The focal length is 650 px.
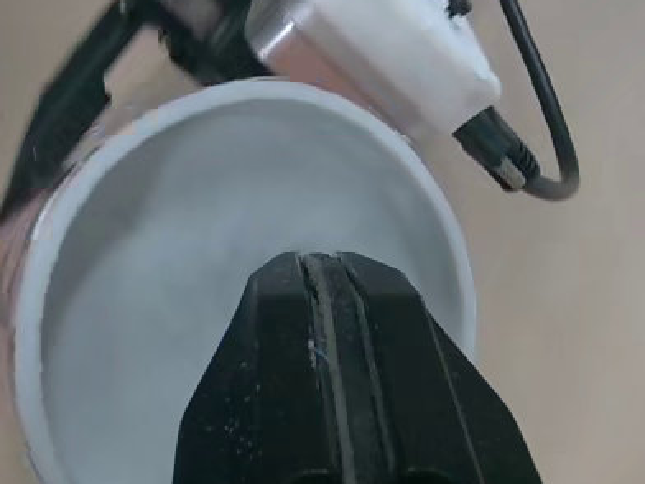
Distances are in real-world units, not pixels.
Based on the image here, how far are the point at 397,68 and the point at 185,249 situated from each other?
2.08 inches

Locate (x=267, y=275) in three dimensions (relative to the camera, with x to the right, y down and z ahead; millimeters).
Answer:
(-8, 5, 88)

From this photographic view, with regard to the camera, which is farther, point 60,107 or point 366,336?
point 60,107

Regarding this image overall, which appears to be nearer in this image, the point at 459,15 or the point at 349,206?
the point at 349,206

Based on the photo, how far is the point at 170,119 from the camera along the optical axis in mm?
85

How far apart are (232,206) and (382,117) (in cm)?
4.3

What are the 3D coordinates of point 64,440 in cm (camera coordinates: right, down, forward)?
(-3.5, 2.7, 8.5)

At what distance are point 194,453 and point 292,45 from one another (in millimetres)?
84

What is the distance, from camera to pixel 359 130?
97 mm

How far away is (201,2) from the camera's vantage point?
0.158 meters

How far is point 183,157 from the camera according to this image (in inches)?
3.60

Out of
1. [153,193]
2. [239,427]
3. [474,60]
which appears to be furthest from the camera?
[474,60]

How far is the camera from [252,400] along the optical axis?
0.062 metres

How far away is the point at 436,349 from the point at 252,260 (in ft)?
0.146

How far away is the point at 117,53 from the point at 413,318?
0.122 meters

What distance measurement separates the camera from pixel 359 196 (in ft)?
0.344

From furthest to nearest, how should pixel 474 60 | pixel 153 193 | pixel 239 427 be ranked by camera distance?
pixel 474 60 > pixel 153 193 > pixel 239 427

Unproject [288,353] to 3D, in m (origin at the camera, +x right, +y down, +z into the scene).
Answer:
(-0.004, 0.011, 0.067)

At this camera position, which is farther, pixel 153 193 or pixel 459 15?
pixel 459 15

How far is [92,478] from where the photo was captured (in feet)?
0.283

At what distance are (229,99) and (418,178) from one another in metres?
0.032

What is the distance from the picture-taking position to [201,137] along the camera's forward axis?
3.60 inches

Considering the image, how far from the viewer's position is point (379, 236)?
10.8 cm
